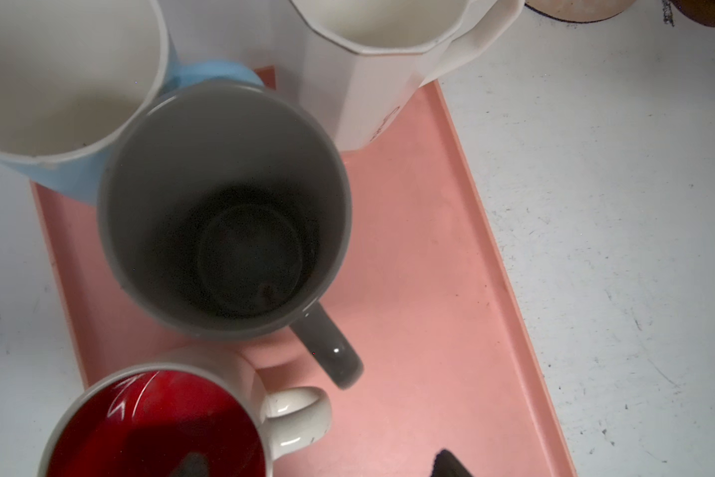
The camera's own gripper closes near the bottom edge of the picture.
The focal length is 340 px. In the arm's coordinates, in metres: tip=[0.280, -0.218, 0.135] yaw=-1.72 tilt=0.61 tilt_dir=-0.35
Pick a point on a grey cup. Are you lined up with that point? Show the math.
Grey cup: pixel (264, 217)
Going straight down, the gripper lands at: (294, 411)
Error right in the image ≈ -0.015 m
Error up in the image ≈ 0.101 m
Image right, in the arm's axes = (cos(yaw), sin(yaw)) = (cos(-1.72), sin(-1.72)) = (-0.149, -0.989)
Image up, in the arm's axes = (-sin(yaw), cos(yaw)) = (0.989, -0.149)
Move = error right × image right + error up × image up = -0.015 × (-0.149, -0.989) + 0.101 × (0.989, -0.149) = (0.102, 0.000) m
Goal = tip + move = (0.280, -0.218) + (0.102, 0.000) = (0.382, -0.218) m
Length of the move = √(0.102² + 0.000²) = 0.102 m
Lined up (within 0.02 m)? 0.102 ≥ 0.02, so no
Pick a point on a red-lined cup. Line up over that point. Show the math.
Red-lined cup: pixel (187, 402)
Going straight down, the gripper lands at: (294, 411)
Error right in the image ≈ -0.060 m
Error up in the image ≈ -0.007 m, ignoring height (the point only appears above the landing spot because of the viewpoint)
Image right, in the arm's axes = (cos(yaw), sin(yaw)) = (cos(-1.72), sin(-1.72)) = (-0.149, -0.989)
Image up, in the arm's axes = (-sin(yaw), cos(yaw)) = (0.989, -0.149)
Move = error right × image right + error up × image up = -0.060 × (-0.149, -0.989) + (-0.007) × (0.989, -0.149) = (0.002, 0.060) m
Goal = tip + move = (0.280, -0.218) + (0.002, 0.060) = (0.282, -0.158) m
Length of the move = √(0.002² + 0.060²) = 0.060 m
Lined up before the move (within 0.02 m)? 0.060 ≥ 0.02, so no
